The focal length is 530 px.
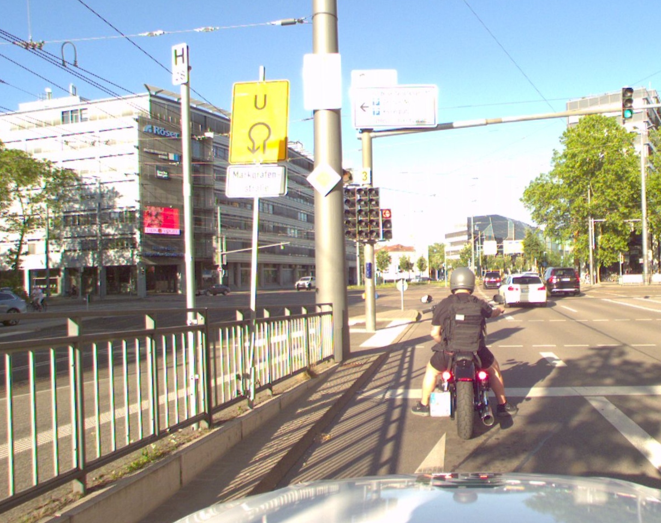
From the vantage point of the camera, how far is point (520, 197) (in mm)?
67322

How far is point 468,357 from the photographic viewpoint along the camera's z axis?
479 centimetres

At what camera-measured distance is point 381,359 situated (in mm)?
9359

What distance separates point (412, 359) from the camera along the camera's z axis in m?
9.40

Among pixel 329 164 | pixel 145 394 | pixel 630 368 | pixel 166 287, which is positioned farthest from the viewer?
pixel 166 287

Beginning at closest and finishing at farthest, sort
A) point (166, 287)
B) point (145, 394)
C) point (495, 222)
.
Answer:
point (145, 394)
point (495, 222)
point (166, 287)

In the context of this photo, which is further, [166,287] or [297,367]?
[166,287]

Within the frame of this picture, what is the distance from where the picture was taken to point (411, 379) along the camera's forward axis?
7.62m

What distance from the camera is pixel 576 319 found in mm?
15587

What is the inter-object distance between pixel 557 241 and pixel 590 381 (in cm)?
6377

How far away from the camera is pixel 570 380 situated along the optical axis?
22.5 feet

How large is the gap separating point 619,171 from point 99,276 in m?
60.3

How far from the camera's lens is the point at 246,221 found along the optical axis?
84.7 meters

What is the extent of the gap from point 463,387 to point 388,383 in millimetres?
3003

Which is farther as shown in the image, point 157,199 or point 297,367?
point 157,199

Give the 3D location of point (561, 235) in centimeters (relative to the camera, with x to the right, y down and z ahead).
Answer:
(2995, -342, 6398)

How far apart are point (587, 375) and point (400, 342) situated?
194 inches

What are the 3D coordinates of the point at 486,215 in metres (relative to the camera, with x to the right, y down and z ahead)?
(10.79, -3.15, 35.07)

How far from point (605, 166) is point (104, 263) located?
61575 millimetres

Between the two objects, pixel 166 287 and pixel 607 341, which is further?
pixel 166 287

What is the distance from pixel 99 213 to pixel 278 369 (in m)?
68.1

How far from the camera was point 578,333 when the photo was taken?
12.0 m

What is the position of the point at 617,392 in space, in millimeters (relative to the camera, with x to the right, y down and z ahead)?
(3593, 1621, 6001)
